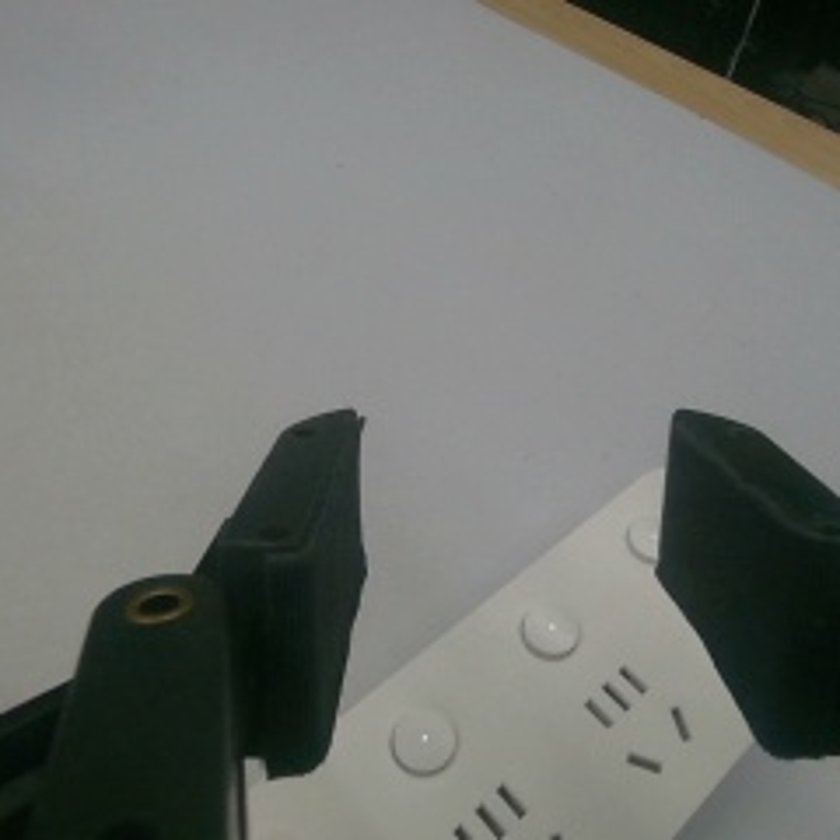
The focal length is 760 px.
Using depth, how far is the round white switch button at (x=421, y=740) from the power strip at (x=558, y=729)? Don't use digits. Answer: three centimetres
